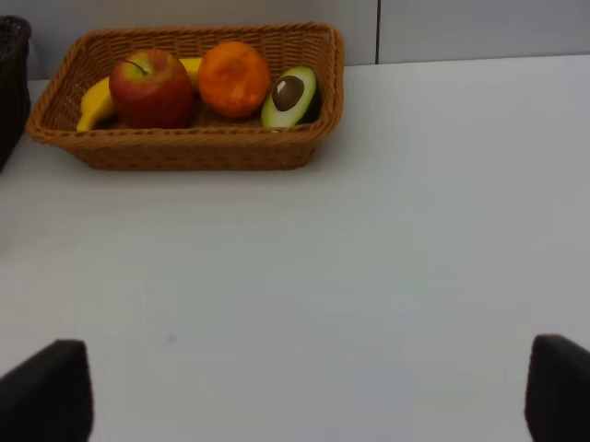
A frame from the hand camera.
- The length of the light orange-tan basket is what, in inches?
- It's about 11.5 in long.
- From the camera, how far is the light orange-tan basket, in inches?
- The depth is 20.5 in.
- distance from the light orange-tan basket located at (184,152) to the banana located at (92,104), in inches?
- It comes to 4.6 in.
